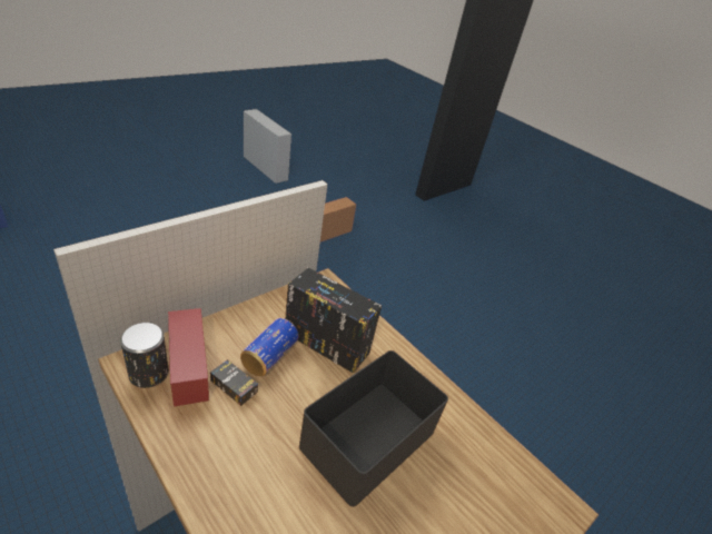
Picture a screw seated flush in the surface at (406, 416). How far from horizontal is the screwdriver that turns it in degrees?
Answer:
89
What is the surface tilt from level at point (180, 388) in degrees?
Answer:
90
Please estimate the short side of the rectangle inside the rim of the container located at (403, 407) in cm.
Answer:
14.4
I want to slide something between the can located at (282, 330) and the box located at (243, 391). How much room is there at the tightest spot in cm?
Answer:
1.7
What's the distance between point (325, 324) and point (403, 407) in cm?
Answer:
23.3
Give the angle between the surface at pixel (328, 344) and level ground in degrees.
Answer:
90
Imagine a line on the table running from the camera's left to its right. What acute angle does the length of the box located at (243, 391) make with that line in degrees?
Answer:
37
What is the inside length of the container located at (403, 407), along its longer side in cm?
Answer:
22.6
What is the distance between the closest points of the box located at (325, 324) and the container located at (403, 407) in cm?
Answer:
5.4
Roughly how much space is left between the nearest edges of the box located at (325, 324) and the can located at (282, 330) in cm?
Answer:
1.1
